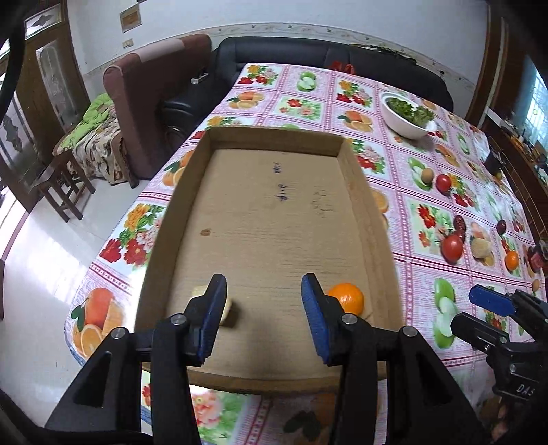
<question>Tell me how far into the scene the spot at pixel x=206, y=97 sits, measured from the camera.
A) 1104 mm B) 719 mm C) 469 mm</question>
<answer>A</answer>
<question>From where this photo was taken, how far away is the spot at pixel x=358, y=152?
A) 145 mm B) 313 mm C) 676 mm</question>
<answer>B</answer>
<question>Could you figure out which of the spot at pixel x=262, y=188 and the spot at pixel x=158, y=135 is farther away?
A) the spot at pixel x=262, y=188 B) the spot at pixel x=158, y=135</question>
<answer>B</answer>
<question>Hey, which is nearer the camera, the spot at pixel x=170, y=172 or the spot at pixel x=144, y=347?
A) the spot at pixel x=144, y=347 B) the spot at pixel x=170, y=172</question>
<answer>A</answer>
